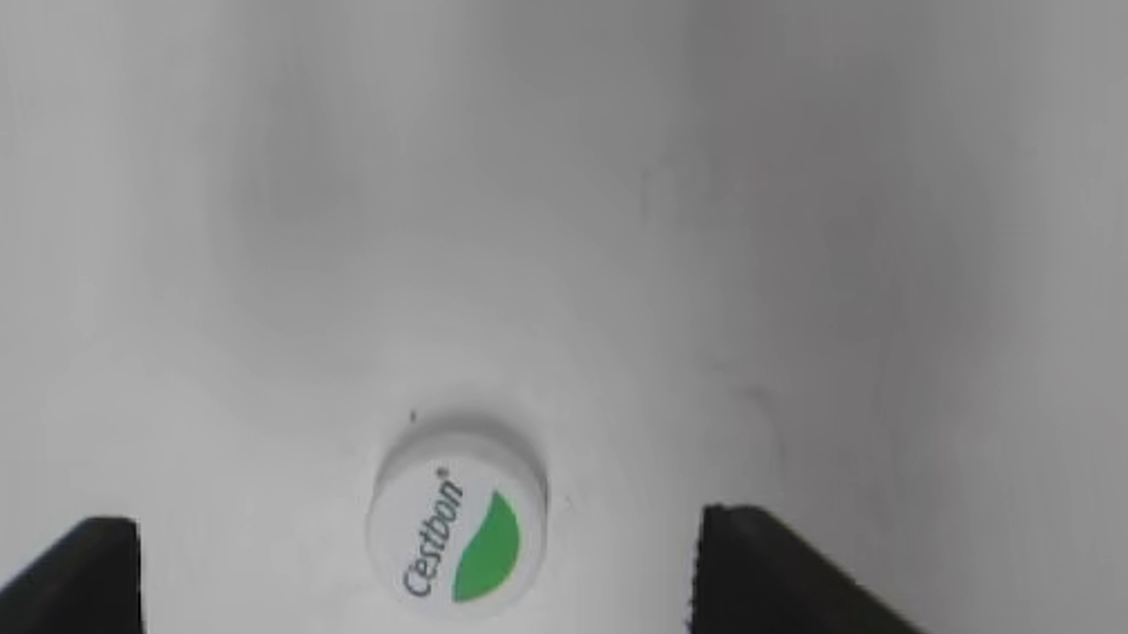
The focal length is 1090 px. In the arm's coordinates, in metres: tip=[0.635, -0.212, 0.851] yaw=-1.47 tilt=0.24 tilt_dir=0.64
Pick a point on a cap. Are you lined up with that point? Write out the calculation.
Cap: pixel (461, 527)
Going straight down, the gripper lands at: (463, 425)
Offset right in the picture ≈ 0.000 m
Offset up in the picture ≈ -0.016 m
Picture right, in the arm's axes = (cos(yaw), sin(yaw)) = (cos(-1.47), sin(-1.47)) = (0.101, -0.995)
Picture up, in the arm's axes = (-sin(yaw), cos(yaw)) = (0.995, 0.101)
Move = offset right · picture right + offset up · picture up = 0.000 · (0.101, -0.995) + (-0.016) · (0.995, 0.101) = (-0.016, -0.002) m
Goal = tip + move = (0.635, -0.212) + (-0.016, -0.002) = (0.619, -0.214) m
Length of the move = √((-0.016)² + (-0.002)²) = 0.016 m
Lined up (within 0.02 m)? 0.016 < 0.02, so yes
